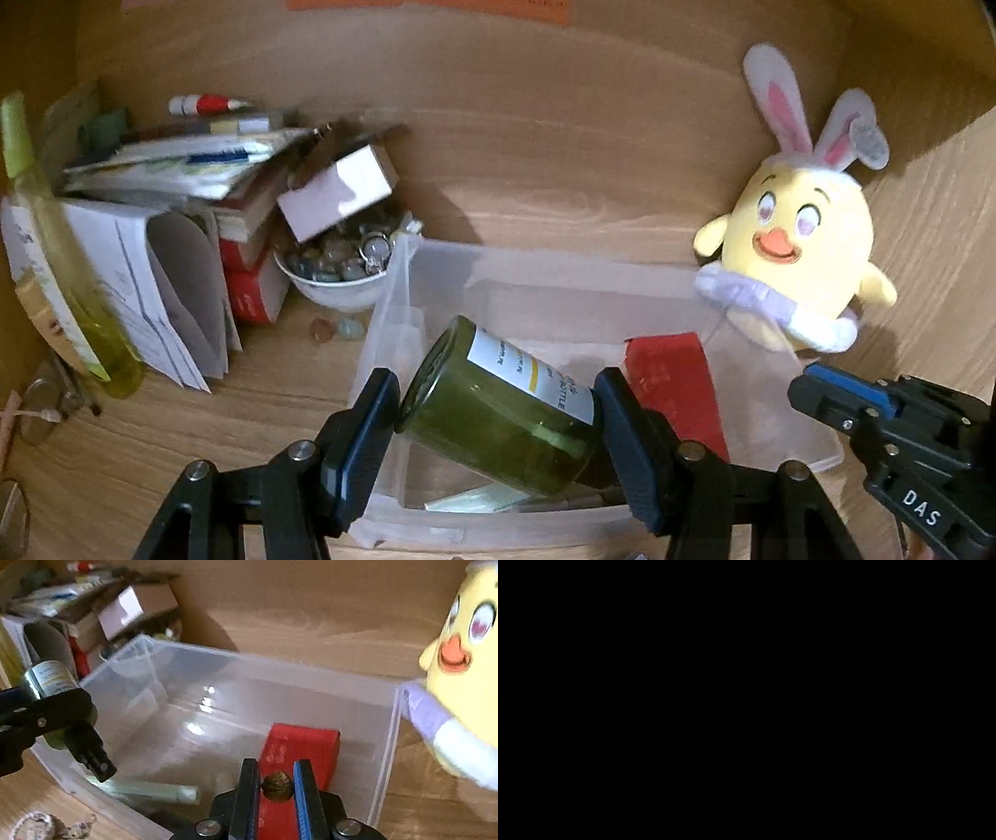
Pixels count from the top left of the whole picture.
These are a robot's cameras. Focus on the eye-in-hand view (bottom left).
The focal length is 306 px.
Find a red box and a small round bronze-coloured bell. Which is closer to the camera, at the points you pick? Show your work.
Red box: at (303, 749), depth ≈ 22.9 cm
Small round bronze-coloured bell: at (276, 785), depth ≈ 11.5 cm
Depths: 11.5 < 22.9
Answer: small round bronze-coloured bell
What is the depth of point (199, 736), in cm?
28.8
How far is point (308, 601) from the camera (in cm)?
31.8
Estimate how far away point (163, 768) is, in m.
0.260
